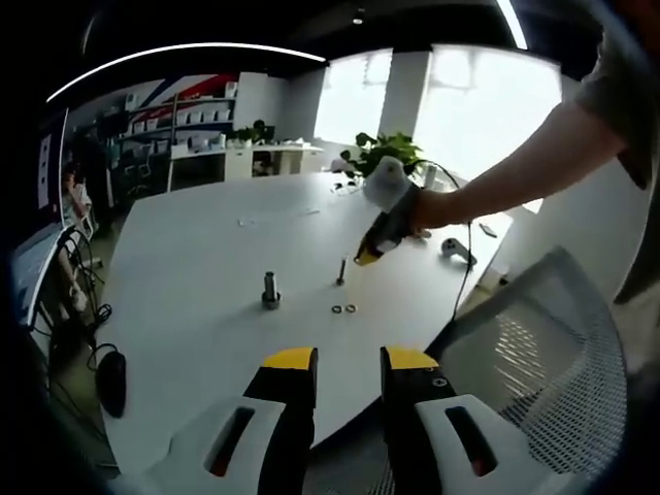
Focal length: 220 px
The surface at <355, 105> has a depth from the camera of 330.2cm.
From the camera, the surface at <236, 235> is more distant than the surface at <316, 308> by 17.7cm.
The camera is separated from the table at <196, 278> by 37.9cm.
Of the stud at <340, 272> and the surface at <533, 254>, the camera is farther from the surface at <533, 254>.
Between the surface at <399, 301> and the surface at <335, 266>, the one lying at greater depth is the surface at <335, 266>.
